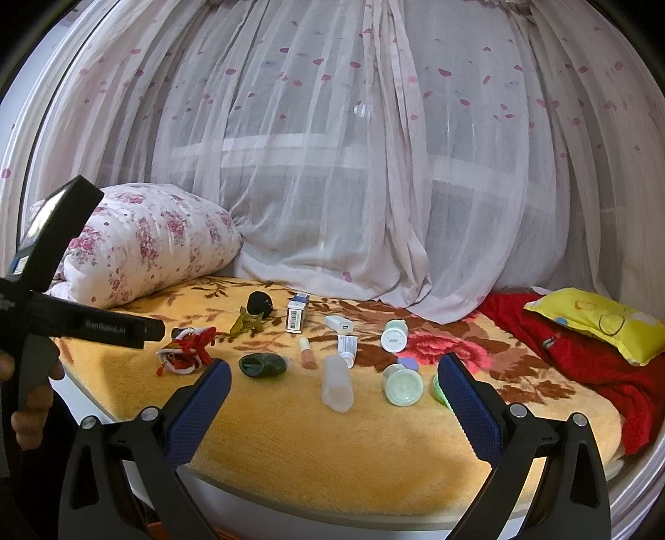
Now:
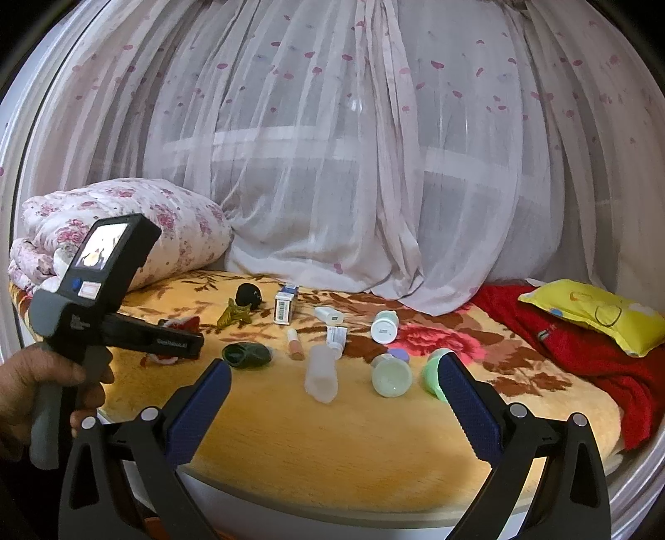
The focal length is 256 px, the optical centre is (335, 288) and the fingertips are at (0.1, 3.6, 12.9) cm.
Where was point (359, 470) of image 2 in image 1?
[374, 476]
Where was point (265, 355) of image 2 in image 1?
[281, 365]
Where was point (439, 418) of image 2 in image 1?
[447, 424]
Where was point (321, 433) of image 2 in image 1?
[338, 441]
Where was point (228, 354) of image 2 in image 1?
[245, 364]
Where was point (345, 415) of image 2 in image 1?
[358, 423]
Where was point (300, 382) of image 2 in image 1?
[316, 392]
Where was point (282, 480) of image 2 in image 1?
[301, 486]
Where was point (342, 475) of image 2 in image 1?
[359, 481]
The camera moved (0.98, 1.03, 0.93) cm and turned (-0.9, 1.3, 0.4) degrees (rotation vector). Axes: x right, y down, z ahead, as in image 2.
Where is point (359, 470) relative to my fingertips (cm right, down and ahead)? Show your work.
Match in image 1: (374, 476)
Lens distortion: too large to triangulate
Depth ≈ 14.8 cm
Right of the camera ≈ 1.8 cm
Down from the camera ≈ 13.0 cm
From the fingertips = (right, down, depth) − fingertips = (1.8, 13.0, 14.8) − (0.1, 3.6, 12.9) = (1.7, 9.4, 1.9) cm
Would the fingertips close on that exact spot? no
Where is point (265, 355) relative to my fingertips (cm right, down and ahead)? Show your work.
Match in image 1: (281, 365)
Lens distortion: small
Corrected for the turn = (281, 365) rotated by (0.9, -1.3, -0.4) degrees = (276, 361)
Parallax in x = 276 − 265 = 11 px
Pixels from centre = 276 − 335 = -59 px
Depth = (focal length × move right − pixels from centre × move ahead) / parallax = (256 × 0.98 − (-59) × 0.93) / 11 = (250.88 − (-54.87)) / 11 = 305.75 / 11 = 27.8 cm
Right of the camera ≈ -8.0 cm
Down from the camera ≈ 7.6 cm
From the fingertips = (right, down, depth) − fingertips = (-8.0, 7.6, 27.8) − (0.1, 3.6, 12.9) = (-8.1, 4.0, 14.9) cm
Would the fingertips close on that exact spot? no
